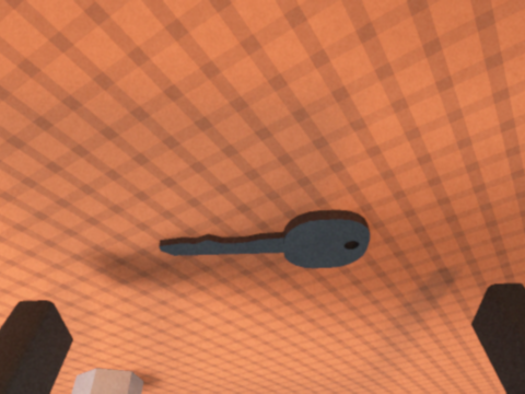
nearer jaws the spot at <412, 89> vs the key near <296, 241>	key near <296, 241>
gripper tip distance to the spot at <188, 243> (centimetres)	3
